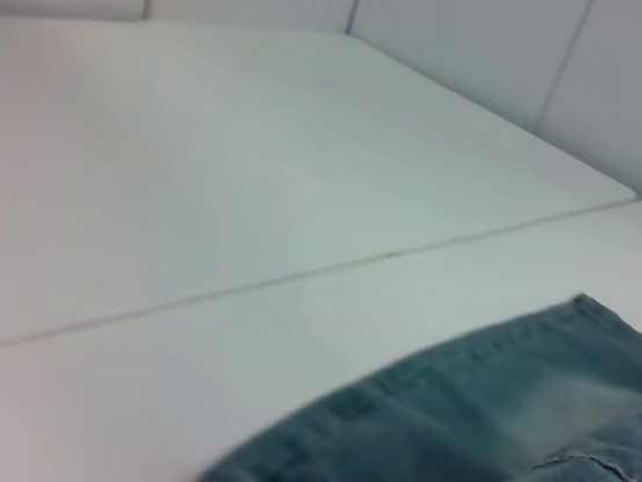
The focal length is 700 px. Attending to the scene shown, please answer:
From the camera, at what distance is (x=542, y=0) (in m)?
0.99

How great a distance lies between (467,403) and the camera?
1.414 feet

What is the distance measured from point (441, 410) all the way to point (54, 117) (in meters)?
0.44

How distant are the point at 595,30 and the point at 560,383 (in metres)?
0.63

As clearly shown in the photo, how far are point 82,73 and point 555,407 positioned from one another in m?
0.58

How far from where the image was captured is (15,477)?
311 mm

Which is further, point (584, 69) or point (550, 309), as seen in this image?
point (584, 69)

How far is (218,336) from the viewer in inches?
16.98

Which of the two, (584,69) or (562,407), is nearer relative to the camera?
(562,407)

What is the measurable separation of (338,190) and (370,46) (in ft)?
1.99

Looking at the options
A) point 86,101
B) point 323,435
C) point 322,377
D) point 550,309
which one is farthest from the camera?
point 86,101

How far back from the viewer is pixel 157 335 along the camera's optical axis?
16.43 inches

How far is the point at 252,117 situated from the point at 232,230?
10.19 inches

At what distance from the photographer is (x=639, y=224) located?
31.32 inches

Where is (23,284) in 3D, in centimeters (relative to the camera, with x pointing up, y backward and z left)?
(-2.7, -42.7, 18.1)

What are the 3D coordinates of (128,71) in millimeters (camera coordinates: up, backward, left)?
(192, -794, 217)

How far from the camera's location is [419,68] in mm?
1155

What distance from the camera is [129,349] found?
40.1cm

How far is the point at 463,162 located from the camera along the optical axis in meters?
0.82

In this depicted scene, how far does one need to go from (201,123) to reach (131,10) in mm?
333

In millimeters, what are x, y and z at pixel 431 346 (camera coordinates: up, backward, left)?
(-72, -484, -75)

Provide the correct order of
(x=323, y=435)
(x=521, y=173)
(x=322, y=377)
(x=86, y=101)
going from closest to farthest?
(x=323, y=435) → (x=322, y=377) → (x=86, y=101) → (x=521, y=173)

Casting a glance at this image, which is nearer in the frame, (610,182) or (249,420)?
(249,420)
